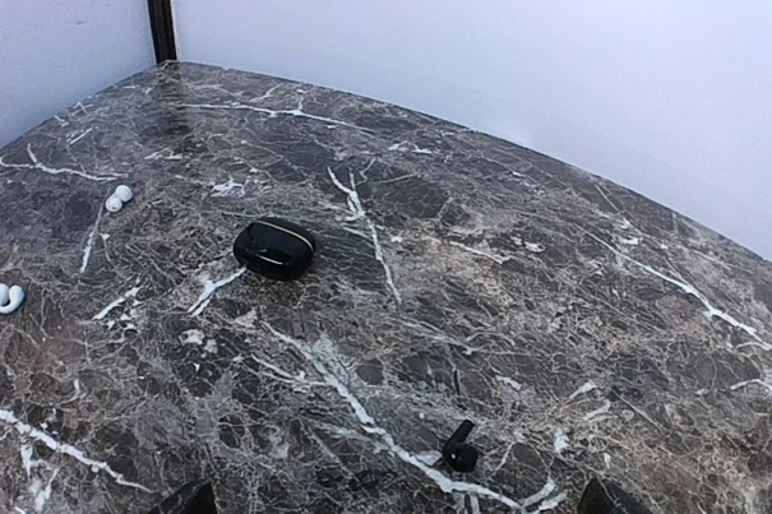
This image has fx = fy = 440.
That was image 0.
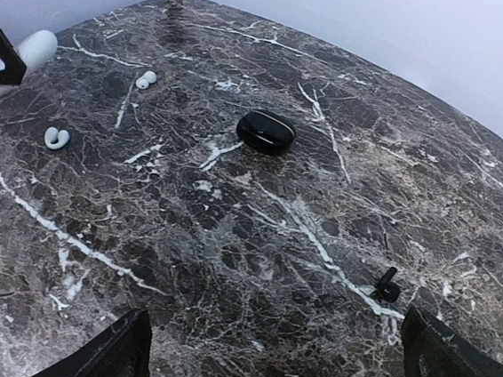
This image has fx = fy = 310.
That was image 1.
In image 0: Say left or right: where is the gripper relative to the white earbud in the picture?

right

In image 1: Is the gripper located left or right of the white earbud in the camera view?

right

